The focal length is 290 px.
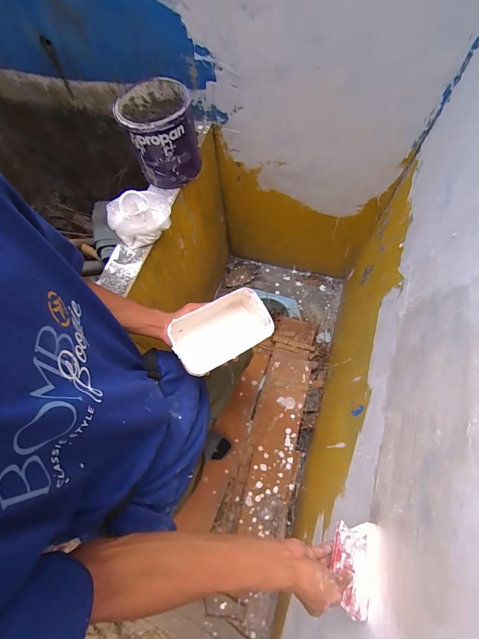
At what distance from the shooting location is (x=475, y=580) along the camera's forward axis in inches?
10.90

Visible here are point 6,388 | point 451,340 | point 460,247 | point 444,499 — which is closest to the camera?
point 6,388

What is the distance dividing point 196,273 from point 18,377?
0.835 metres

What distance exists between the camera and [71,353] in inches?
12.38

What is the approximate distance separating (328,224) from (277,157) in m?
0.349

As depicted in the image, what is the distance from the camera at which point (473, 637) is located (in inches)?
10.34

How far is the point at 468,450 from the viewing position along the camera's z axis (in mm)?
328

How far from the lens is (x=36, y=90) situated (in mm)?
980

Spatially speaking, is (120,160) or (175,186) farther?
(120,160)

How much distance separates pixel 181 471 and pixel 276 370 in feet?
2.647

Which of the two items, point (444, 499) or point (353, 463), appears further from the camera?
point (353, 463)

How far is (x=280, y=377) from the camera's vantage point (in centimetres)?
127.7

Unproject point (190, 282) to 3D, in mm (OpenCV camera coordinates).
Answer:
(-172, -128, 1003)

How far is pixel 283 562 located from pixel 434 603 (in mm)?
171

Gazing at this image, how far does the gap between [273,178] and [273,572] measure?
1.102 meters

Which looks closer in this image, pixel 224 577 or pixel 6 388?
pixel 6 388

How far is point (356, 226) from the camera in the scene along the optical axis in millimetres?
1148

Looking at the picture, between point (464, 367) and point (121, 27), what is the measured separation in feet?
3.611

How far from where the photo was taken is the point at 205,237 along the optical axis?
1093mm

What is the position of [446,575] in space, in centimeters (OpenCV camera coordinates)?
(22.4, 27.7, 31.2)

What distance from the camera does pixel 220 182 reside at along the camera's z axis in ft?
3.740

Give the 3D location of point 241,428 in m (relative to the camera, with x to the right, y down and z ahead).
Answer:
(0.010, 0.485, 1.288)

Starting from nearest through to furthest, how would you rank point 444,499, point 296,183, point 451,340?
point 444,499 < point 451,340 < point 296,183
